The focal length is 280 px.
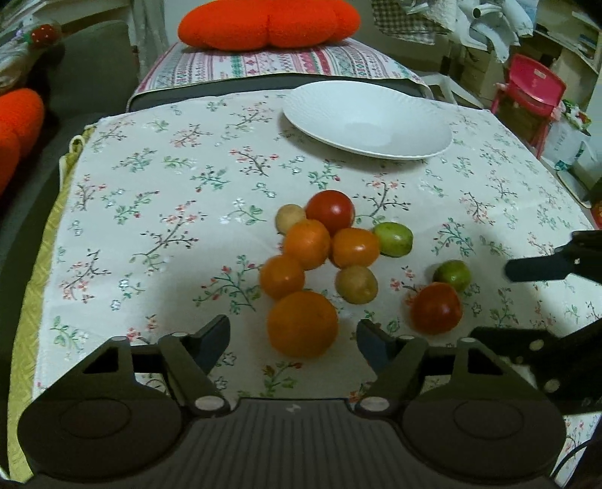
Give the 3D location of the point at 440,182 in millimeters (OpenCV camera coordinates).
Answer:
(171, -87, 287)

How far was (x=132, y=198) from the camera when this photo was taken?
0.828 ft

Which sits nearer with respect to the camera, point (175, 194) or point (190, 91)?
point (175, 194)

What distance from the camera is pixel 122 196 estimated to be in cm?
25.2

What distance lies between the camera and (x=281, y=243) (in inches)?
8.78

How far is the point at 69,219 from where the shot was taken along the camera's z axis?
0.23 metres

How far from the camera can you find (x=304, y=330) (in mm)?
154

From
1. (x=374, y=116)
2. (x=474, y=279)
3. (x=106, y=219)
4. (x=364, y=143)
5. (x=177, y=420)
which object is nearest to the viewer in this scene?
(x=177, y=420)

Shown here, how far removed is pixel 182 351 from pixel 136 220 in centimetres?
19.8

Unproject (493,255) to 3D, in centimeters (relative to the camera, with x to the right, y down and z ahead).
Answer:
(19.6, -0.2, 22.3)

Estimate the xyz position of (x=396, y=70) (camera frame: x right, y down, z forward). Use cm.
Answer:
(19.5, -35.1, 41.6)

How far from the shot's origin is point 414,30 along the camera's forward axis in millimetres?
819

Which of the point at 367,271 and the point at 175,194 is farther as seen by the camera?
the point at 175,194

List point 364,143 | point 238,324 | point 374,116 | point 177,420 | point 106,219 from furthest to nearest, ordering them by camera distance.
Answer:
1. point 374,116
2. point 364,143
3. point 106,219
4. point 238,324
5. point 177,420

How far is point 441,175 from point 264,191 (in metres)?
0.21

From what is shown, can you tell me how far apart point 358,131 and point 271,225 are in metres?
0.19

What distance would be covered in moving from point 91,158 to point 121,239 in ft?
0.51

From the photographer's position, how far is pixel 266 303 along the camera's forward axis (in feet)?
0.64

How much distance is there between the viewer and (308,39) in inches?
14.68

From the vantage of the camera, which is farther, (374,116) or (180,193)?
(374,116)

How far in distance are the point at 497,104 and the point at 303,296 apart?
4.980 feet

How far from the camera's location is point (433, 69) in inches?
60.12

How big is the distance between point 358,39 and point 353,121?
177.0 cm
